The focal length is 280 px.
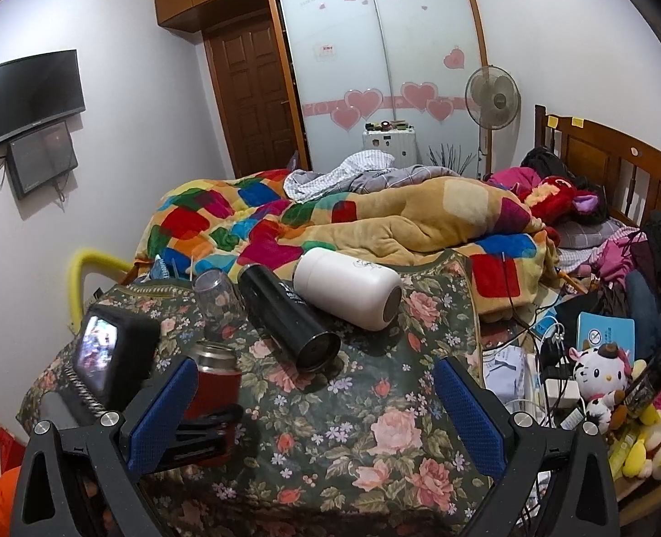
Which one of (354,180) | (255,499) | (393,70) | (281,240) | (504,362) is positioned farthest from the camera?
(393,70)

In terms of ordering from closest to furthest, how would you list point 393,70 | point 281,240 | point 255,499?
point 255,499
point 281,240
point 393,70

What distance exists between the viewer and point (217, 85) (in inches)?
91.14

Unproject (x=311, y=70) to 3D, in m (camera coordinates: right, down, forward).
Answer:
(-0.115, -1.519, 1.762)

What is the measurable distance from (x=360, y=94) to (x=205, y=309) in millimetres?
2054

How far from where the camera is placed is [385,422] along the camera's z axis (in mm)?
265

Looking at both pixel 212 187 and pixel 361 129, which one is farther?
pixel 361 129

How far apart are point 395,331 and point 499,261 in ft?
1.183

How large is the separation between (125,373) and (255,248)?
620mm

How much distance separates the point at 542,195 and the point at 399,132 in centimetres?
115.0

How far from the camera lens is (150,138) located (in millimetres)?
1644

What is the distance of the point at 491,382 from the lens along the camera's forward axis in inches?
17.18

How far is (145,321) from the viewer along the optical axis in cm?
14.5

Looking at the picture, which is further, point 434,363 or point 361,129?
point 361,129

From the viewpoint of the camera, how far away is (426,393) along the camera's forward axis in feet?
0.945

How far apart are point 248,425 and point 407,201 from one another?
64.4cm

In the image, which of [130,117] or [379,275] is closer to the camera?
[379,275]

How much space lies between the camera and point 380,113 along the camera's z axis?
6.242 feet

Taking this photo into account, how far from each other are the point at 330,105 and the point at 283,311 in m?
2.052

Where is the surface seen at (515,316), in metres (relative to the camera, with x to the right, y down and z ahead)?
(0.441, 0.106, 0.557)

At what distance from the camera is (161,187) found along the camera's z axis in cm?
182.7

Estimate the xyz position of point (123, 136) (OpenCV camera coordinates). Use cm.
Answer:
(-136.5, -91.4, 135.5)

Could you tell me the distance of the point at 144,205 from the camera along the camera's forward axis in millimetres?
1634
